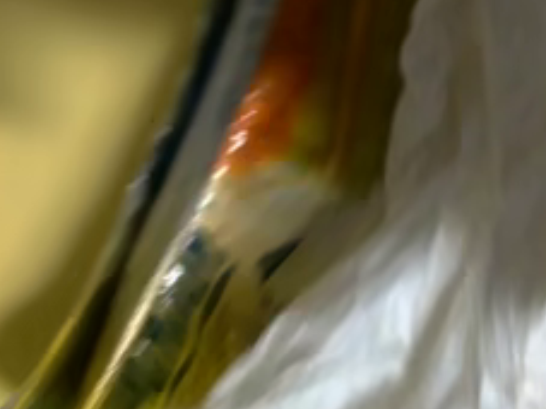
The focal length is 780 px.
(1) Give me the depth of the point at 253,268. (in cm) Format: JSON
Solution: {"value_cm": 12.4}
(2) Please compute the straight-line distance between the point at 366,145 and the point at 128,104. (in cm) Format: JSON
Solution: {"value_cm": 4.4}
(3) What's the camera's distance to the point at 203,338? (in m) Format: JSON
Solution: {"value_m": 0.127}
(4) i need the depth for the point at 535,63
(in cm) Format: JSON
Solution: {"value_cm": 9.6}
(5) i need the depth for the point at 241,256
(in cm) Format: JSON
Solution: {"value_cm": 12.4}
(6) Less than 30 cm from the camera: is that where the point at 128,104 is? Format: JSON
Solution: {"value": true}
